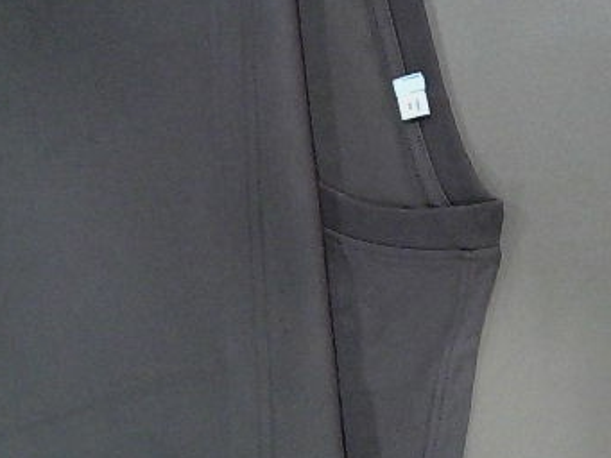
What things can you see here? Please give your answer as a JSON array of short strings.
["dark grey fabric garment", "small white tag", "plain light grey-brown surface"]
How far is the surface at (x=201, y=383) from me, looking through this camera? Give it in centimeters.
around 37.9 centimeters
How far is the surface at (x=335, y=188) from me, looking through this camera? Give it in centimeters.
around 35.8 centimeters
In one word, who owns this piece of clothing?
Unknown
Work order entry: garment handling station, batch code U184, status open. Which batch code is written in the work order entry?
The batch code in the work order is U184.
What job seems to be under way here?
Possibly folding or handling clothing
I'd like to know which is nearer the camera: the surface at (x=22, y=412) or the surface at (x=341, y=376).
the surface at (x=341, y=376)
Hey, which is nearer the camera, the surface at (x=31, y=353) or the point at (x=439, y=178)?
the point at (x=439, y=178)
